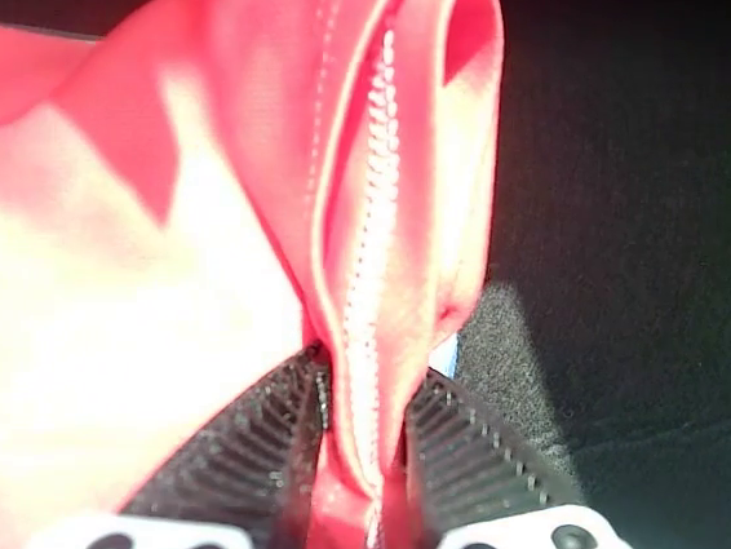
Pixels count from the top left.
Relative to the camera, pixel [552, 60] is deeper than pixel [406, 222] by 0.164 m.
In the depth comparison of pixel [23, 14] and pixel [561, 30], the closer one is pixel [23, 14].
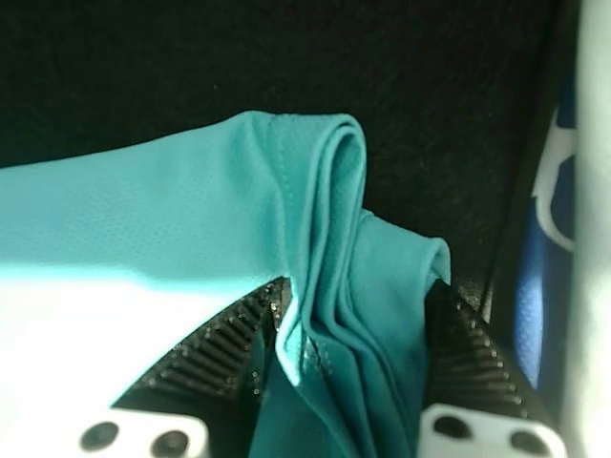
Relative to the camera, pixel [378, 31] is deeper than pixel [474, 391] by 0.021 m.
